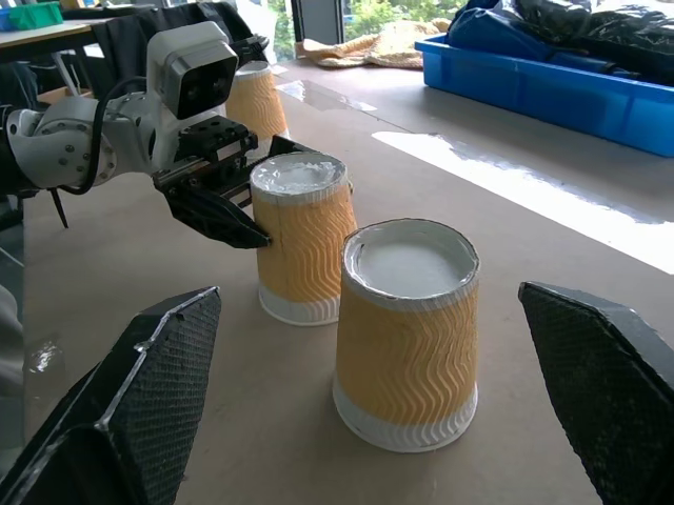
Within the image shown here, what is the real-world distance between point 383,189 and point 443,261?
0.720ft

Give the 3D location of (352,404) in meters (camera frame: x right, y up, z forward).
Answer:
(0.010, -0.069, 0.187)

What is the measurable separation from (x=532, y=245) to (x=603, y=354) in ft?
0.801

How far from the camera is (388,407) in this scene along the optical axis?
0.566ft

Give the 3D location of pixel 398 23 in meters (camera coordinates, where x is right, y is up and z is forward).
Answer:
(0.126, 0.419, 0.752)

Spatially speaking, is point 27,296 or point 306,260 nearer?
point 306,260

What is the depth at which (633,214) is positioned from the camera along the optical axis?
0.317 meters

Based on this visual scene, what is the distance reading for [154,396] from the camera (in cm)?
6.7

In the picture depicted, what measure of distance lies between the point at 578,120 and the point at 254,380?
42.9 centimetres

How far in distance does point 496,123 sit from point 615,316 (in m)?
0.463

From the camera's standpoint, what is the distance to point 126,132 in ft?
0.962

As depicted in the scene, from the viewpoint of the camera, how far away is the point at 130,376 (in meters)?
0.063

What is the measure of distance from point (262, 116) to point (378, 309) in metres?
0.332

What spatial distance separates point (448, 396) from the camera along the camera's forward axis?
170 millimetres

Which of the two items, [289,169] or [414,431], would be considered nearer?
[414,431]

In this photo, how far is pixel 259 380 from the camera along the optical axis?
222 millimetres

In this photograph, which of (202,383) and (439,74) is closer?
(202,383)

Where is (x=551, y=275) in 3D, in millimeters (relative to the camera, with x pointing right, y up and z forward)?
(143, -14, 266)

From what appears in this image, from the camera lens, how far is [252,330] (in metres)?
0.250

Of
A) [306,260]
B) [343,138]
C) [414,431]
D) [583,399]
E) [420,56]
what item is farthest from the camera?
[420,56]

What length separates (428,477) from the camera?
0.174 m

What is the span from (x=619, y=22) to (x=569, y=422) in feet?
1.598

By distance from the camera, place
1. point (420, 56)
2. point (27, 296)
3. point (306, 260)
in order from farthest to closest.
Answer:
point (420, 56)
point (27, 296)
point (306, 260)
